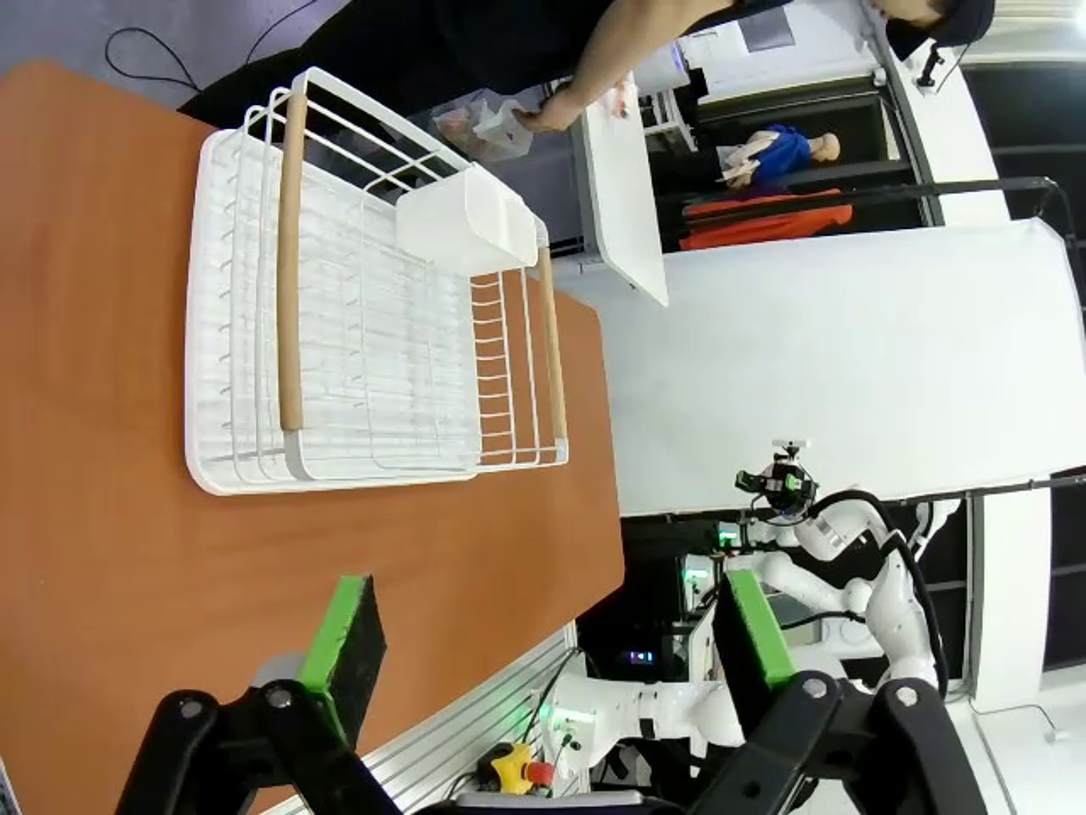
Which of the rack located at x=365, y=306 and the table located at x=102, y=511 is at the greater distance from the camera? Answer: The rack, it's more distant.
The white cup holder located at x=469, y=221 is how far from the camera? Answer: 58.9cm, roughly.
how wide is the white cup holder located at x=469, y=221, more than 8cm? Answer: Yes.
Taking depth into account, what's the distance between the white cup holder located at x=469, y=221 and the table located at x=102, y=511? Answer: Around 42.4cm, point to point.
